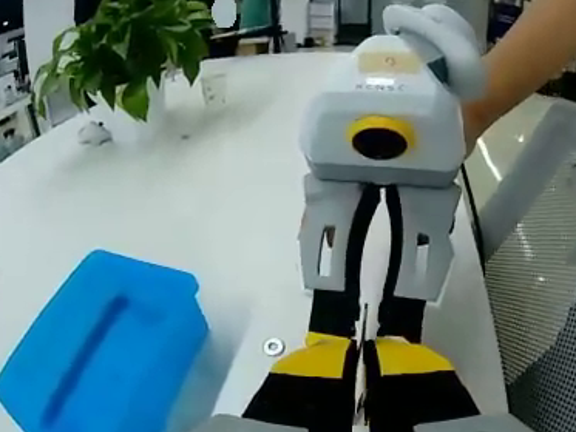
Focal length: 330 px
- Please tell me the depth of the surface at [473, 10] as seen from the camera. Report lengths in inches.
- About 170.5 inches from the camera.
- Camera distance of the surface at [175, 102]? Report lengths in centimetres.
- 88.5 centimetres or so.
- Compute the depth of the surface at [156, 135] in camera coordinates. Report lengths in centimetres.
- Approximately 65.4 centimetres.
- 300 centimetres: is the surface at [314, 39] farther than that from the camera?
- yes
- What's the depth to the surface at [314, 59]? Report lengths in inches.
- Somewhere near 54.2 inches.
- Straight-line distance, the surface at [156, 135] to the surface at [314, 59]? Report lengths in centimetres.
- They're about 98.7 centimetres apart.
